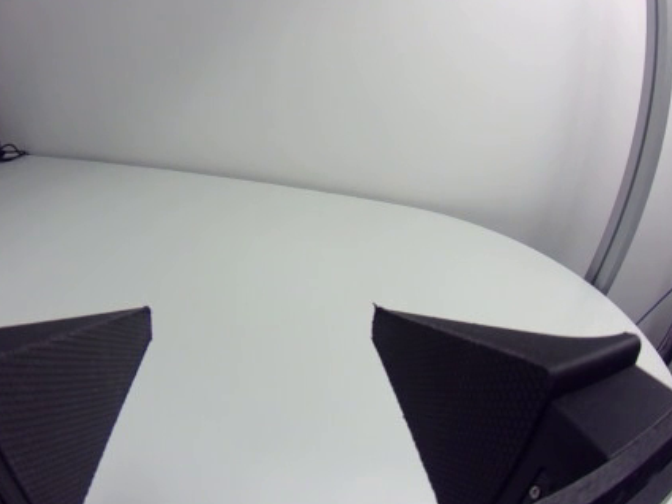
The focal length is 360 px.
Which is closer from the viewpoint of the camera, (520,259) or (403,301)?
(403,301)

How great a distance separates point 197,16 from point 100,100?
342 millimetres

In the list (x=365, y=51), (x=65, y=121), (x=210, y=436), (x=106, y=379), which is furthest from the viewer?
(x=65, y=121)

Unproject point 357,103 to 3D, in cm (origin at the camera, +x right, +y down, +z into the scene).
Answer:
(5.2, -30.3, 70.3)

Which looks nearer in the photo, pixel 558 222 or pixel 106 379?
pixel 106 379

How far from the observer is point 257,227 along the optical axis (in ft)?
1.971

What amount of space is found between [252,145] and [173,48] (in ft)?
0.961

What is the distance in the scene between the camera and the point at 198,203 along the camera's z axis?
64.4 centimetres

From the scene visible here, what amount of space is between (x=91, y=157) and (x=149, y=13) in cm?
43.1

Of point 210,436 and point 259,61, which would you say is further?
point 259,61

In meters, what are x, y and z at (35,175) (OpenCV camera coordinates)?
(-0.736, -0.183, 0.652)

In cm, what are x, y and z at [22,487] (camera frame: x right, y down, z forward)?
(-5.3, 4.6, 3.6)

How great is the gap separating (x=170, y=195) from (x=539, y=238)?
88.0 centimetres

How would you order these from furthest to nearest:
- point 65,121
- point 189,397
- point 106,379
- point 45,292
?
point 65,121 → point 45,292 → point 189,397 → point 106,379

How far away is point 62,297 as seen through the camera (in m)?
0.352

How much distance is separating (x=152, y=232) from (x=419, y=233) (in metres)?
0.475

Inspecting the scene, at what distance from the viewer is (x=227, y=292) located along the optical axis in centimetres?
43.8

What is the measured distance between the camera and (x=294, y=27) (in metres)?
0.625

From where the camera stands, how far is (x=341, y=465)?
266mm

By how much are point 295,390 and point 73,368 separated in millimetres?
291

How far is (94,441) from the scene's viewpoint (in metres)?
0.066

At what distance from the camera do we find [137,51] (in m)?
0.648

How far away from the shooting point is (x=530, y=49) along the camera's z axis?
0.608 m
